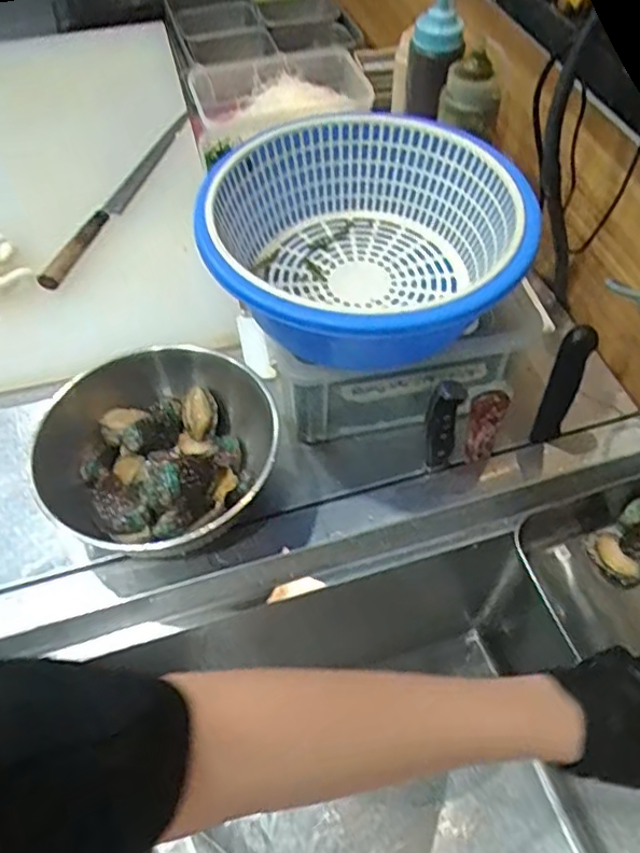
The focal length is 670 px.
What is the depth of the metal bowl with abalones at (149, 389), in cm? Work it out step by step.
Endpoints: (31, 449), (278, 447)
Real span: about 23.2 cm
Span in pixels = sqrt((278 - 31)^2 + (449 - 447)^2) = 247 px
Depth = focal length * real span / span in pixels = 670 * 23.2 / 247 = 62.9 cm
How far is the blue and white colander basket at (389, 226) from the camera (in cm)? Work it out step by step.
Endpoints: (194, 242), (540, 242)
Real span: about 31.0 cm
Span in pixels = 540 - 194 = 346 px
Depth = focal length * real span / span in pixels = 670 * 31.0 / 346 = 60.0 cm
